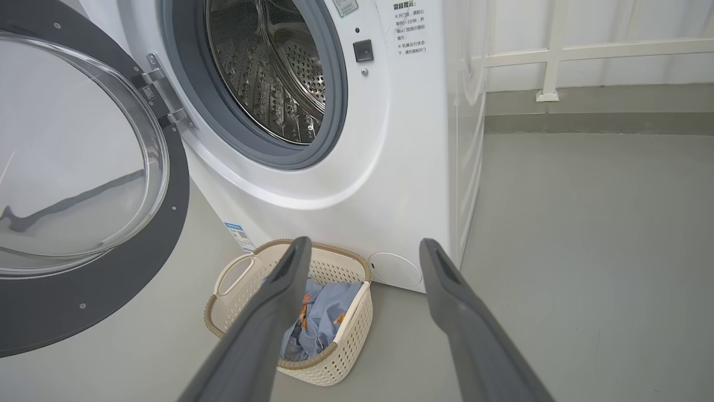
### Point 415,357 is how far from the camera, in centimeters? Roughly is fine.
48 cm

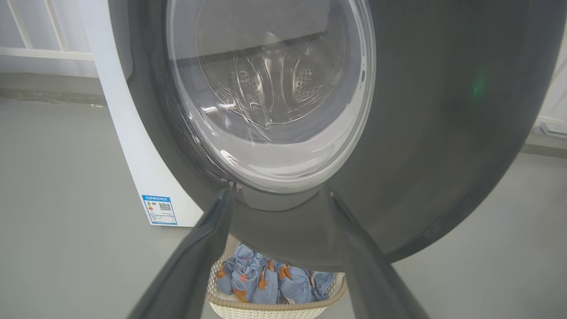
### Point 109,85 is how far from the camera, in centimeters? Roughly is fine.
38 cm

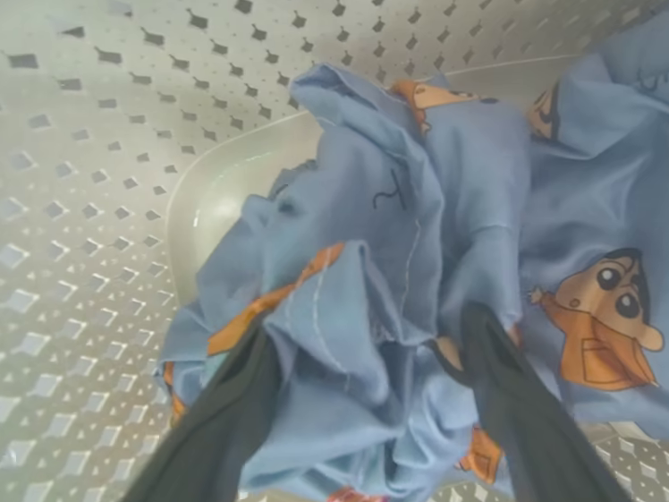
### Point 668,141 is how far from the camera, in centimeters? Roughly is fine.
9 cm

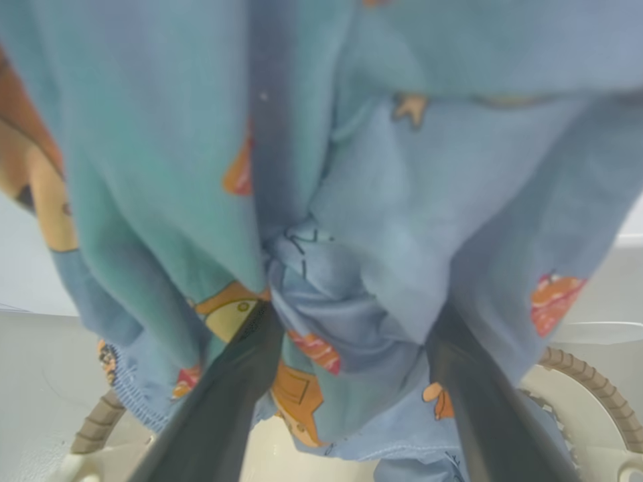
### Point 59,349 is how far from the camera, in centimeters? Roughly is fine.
29 cm

